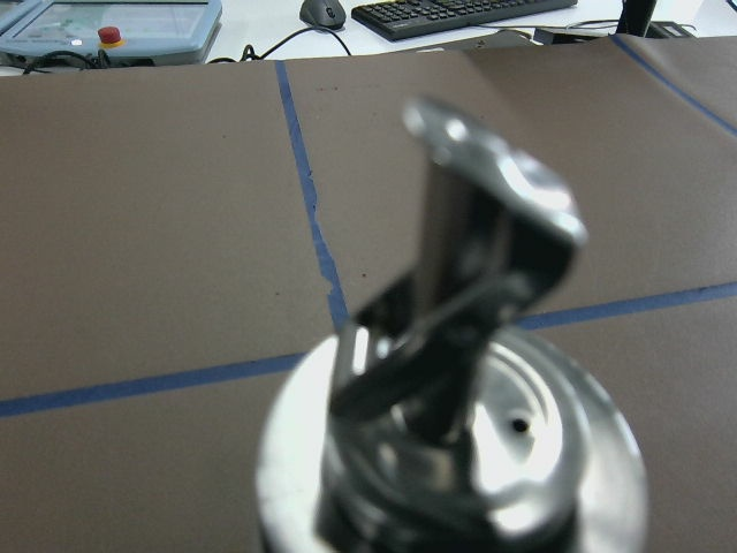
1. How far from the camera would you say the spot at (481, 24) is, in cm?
97.2 cm
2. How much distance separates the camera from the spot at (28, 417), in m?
0.256 m
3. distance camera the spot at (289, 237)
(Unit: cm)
36.0 cm
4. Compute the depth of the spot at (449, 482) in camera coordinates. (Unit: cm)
13.6 cm
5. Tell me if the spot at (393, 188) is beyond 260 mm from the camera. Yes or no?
yes
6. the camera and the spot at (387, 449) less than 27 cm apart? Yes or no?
yes
